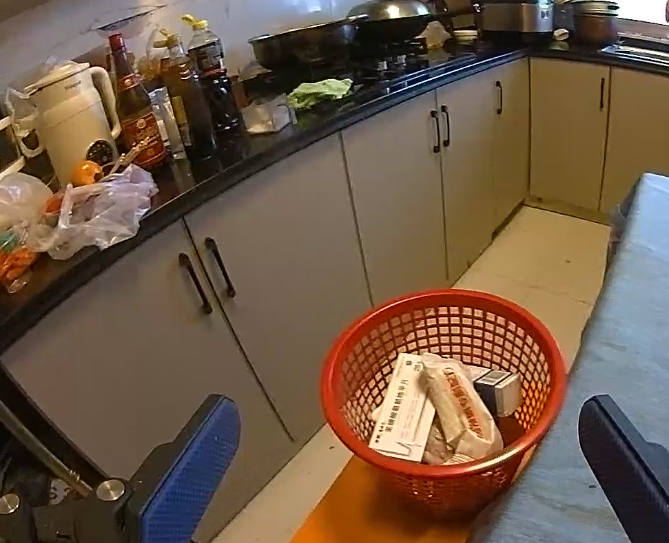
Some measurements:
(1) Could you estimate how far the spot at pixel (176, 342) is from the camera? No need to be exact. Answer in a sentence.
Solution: The spot at pixel (176, 342) is at a depth of 0.72 meters.
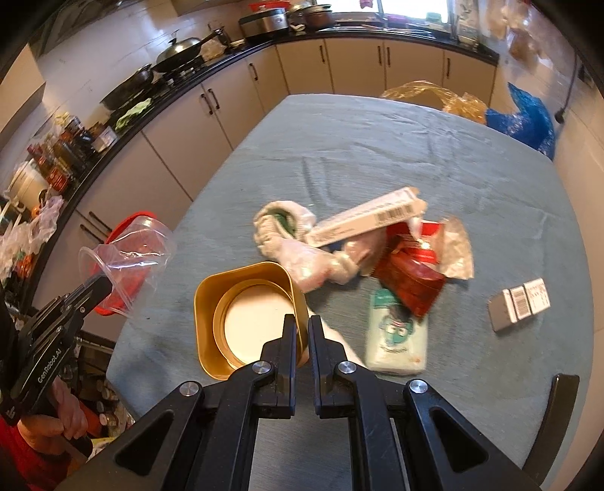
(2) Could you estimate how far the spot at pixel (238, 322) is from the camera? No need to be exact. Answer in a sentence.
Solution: The spot at pixel (238, 322) is at a depth of 0.14 meters.
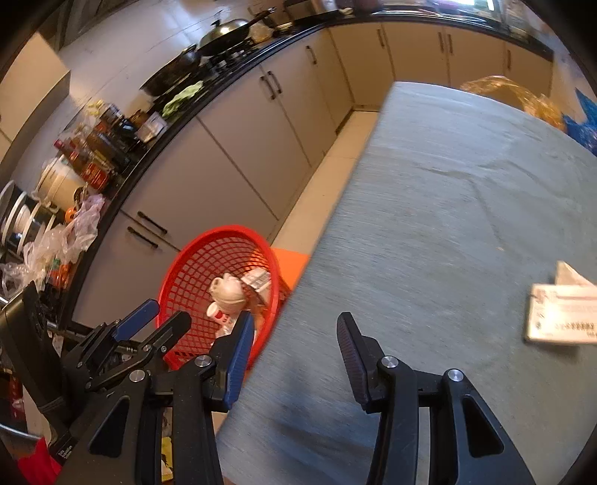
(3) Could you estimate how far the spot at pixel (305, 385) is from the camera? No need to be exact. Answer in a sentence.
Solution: The spot at pixel (305, 385) is at a depth of 0.18 meters.
